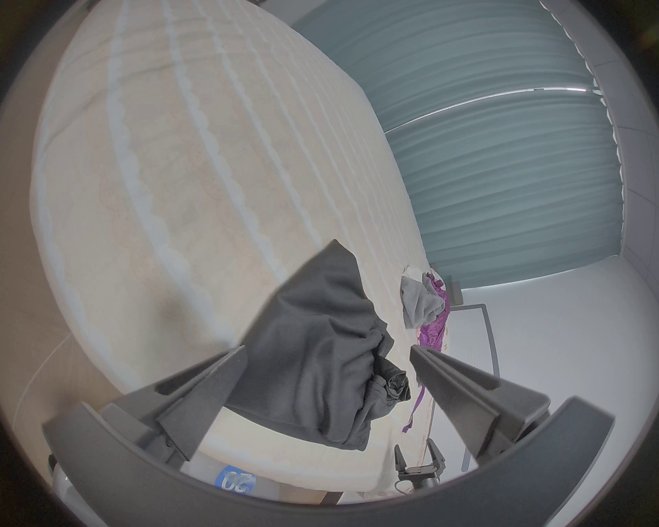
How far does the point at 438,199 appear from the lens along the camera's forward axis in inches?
53.64

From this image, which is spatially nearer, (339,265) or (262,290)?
(262,290)

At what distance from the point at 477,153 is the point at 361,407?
1.757m

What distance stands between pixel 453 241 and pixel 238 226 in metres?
1.839

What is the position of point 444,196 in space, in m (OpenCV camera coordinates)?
(1.006, -0.585, 1.320)

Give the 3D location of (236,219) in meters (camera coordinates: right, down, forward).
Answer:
(-0.081, -0.039, 0.145)

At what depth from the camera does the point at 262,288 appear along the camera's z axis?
15.6 centimetres

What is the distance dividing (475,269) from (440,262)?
14.77 inches

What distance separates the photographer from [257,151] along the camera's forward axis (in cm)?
17.3

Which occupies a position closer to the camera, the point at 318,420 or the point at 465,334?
the point at 318,420

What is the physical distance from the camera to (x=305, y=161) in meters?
0.240

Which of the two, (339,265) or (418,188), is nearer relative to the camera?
(339,265)

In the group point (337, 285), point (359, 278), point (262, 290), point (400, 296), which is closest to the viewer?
point (262, 290)

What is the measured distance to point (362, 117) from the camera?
2.078 ft

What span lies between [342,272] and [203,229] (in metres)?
0.160

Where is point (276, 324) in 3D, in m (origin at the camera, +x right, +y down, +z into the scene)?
(-0.044, 0.052, 0.146)

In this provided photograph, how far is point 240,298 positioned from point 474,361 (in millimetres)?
1494

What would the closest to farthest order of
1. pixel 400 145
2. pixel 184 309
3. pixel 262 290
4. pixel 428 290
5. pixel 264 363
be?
pixel 184 309, pixel 264 363, pixel 262 290, pixel 428 290, pixel 400 145

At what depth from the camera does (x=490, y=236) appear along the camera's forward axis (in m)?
1.259

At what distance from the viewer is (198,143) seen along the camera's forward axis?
118 millimetres

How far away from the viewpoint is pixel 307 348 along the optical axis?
0.537 ft

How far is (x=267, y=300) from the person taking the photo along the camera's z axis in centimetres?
15.8

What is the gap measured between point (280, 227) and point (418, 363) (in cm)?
16.9
